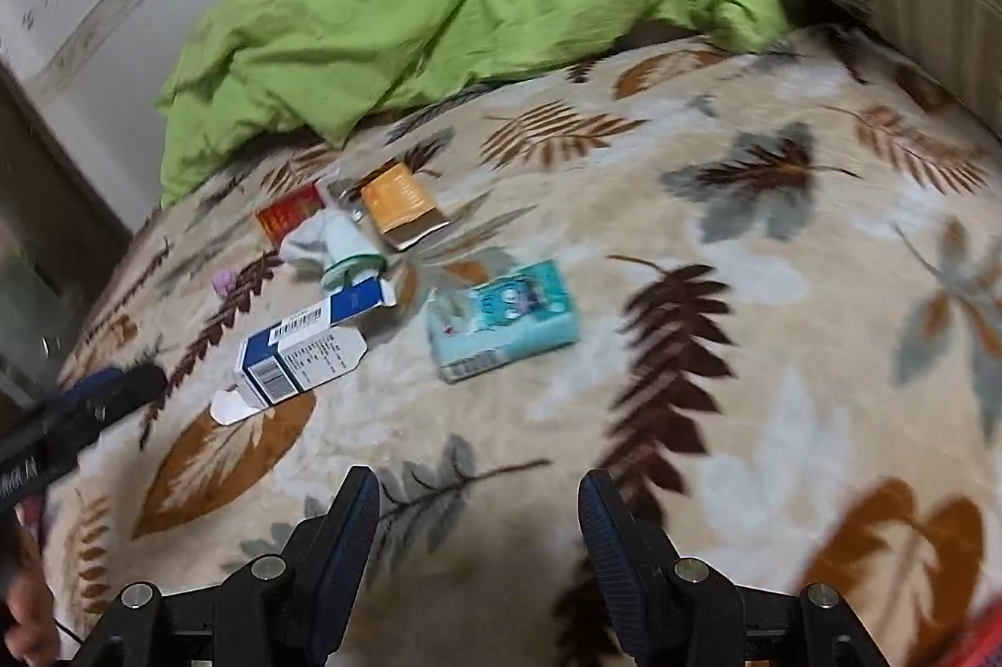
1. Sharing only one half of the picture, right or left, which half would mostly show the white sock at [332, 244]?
Left
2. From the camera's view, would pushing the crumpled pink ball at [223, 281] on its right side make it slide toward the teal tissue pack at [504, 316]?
No
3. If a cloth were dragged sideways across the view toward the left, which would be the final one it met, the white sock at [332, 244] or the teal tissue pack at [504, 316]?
The white sock
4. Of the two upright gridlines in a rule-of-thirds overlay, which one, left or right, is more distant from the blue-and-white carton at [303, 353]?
Right
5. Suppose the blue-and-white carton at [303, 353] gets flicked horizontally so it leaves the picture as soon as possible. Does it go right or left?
Left
